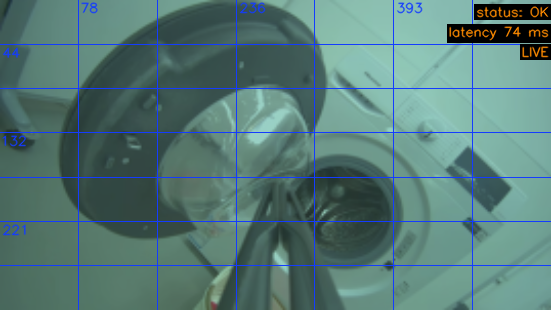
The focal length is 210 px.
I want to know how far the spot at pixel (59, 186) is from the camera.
approximately 20.3 in
